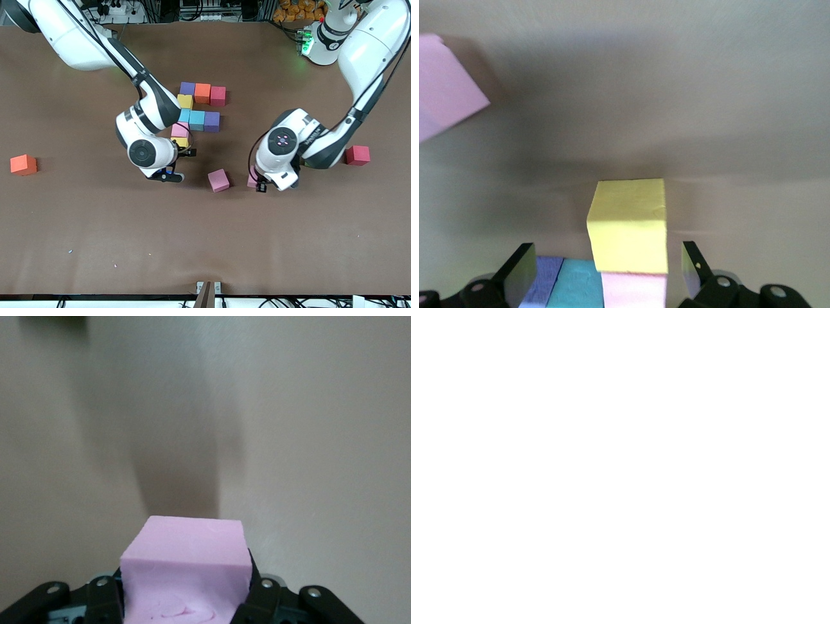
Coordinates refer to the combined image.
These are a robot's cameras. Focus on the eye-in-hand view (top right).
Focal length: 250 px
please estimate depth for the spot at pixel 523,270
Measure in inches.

5.2 inches.

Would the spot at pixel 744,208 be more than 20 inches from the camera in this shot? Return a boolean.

False

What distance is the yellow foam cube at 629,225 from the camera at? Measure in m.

0.186 metres.

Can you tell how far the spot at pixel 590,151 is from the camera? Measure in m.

0.232 metres.

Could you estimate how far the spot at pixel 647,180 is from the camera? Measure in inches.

9.4 inches.

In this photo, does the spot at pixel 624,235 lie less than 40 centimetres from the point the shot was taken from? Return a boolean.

True

